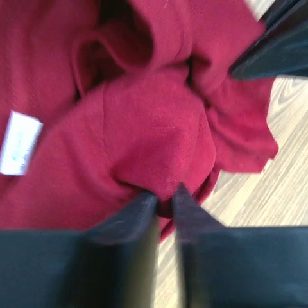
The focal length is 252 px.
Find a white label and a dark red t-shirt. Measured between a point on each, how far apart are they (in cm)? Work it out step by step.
White label: at (18, 142), depth ≈ 11.8 cm
Dark red t-shirt: at (149, 128), depth ≈ 12.3 cm
Gap across the image ≈ 6.3 cm
Depth gap = 12.3 - 11.8 = 0.5 cm
Straight-line distance = sqrt(gap across the image^2 + depth gap^2) = sqrt(6.3^2 + 0.5^2) = 6.3 cm
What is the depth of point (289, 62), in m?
0.142
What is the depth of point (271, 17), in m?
0.128
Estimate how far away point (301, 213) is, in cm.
34.1
